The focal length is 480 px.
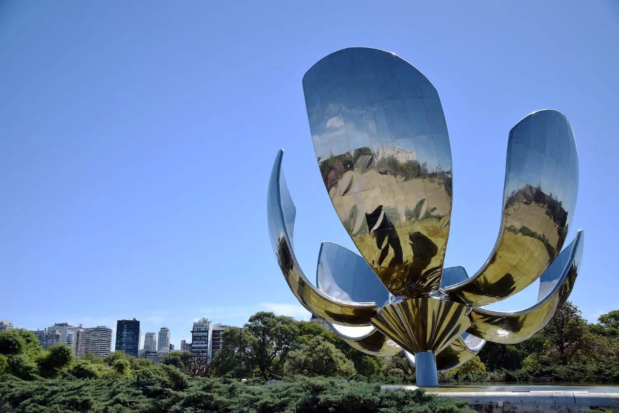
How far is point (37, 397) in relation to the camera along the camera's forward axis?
51.7ft

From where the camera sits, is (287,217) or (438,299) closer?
(438,299)

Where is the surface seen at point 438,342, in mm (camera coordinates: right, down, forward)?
(3268, 3445, 12117)

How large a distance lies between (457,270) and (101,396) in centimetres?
1398

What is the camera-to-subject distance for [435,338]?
39.5 feet

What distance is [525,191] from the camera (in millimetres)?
10789

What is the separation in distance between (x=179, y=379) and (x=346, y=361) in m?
23.0

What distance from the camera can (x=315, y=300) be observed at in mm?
13523

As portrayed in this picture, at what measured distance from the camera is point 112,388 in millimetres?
15398

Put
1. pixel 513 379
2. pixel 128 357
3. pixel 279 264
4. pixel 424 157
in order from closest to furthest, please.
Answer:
pixel 424 157, pixel 279 264, pixel 513 379, pixel 128 357

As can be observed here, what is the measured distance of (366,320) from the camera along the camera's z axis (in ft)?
44.9

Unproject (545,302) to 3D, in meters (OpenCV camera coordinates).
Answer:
(6.49, 2.63, 13.16)

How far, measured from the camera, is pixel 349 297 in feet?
60.3

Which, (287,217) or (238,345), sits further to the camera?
(238,345)

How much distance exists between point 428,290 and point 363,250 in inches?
81.7

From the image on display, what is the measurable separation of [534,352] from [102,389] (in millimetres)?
34639

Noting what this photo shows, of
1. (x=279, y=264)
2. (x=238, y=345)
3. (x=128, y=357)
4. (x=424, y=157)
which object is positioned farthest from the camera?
(x=128, y=357)

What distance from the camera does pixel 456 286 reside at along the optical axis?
11992mm

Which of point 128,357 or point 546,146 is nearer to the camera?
point 546,146

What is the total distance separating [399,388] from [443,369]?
6797 mm

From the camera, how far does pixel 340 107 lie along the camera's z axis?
10461mm

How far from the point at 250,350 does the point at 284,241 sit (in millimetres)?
32136

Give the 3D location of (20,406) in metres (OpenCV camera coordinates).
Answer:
(-9.48, 6.57, 15.70)
